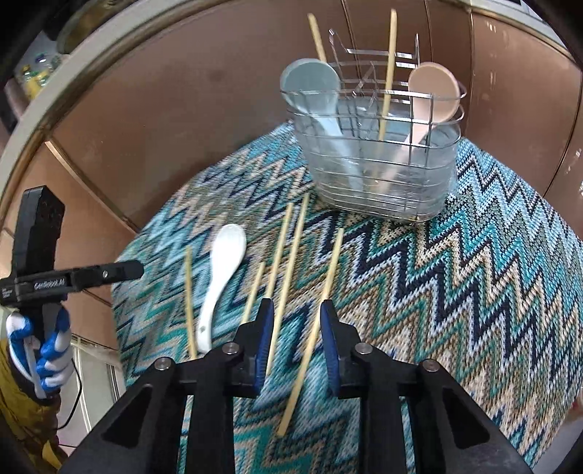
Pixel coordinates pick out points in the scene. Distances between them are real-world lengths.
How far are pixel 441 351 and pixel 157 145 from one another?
452mm

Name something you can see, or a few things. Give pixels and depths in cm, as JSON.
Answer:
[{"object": "chopsticks", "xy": [290, 263], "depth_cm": 20.7}, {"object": "cabinet fronts", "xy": [175, 120], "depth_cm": 28.0}, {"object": "basket", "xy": [379, 182], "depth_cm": 17.3}]

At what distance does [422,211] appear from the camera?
180mm

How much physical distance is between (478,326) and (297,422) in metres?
0.164

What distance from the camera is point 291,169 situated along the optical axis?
11.36 inches

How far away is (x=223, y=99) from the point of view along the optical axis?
295mm

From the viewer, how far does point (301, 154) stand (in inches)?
12.01

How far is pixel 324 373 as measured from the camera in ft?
0.496

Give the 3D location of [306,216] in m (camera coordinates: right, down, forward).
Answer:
(0.011, -0.033, 0.238)

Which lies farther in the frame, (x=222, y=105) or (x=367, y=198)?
(x=222, y=105)

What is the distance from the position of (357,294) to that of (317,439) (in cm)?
12.4

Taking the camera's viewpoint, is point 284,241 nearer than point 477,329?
No

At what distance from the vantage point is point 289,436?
0.128 m

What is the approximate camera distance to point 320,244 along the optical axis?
215 mm

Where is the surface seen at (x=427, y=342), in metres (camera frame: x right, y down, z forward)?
(0.101, 0.073, 0.141)

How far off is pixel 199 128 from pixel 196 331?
0.311m

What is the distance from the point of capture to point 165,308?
223 mm

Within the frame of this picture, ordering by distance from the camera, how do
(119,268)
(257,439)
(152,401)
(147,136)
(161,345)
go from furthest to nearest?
(147,136)
(161,345)
(119,268)
(257,439)
(152,401)
